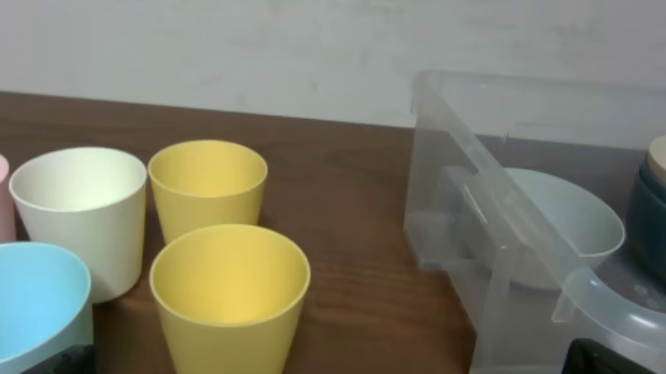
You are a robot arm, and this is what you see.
[request] Does the container near (571,129) fall inside a 17 centimetres radius around the gripper's fingertips?
[reply] no
[request] Judging by depth from the camera, is the yellow cup near (231,272) farther or closer than the container near (571,129)?
[reply] closer
[request] Which horizontal direction in the frame leads the pale white cup near (78,186) to the container near (571,129)?
[reply] right
[request] For the pale white cup near (78,186), the stationary target, which direction must the yellow cup near (231,272) be moved horizontally in the image?
[reply] left
[request] Which direction in the image, down or up, should the container near (571,129) be moved toward the yellow cup near (231,272)?
[reply] down
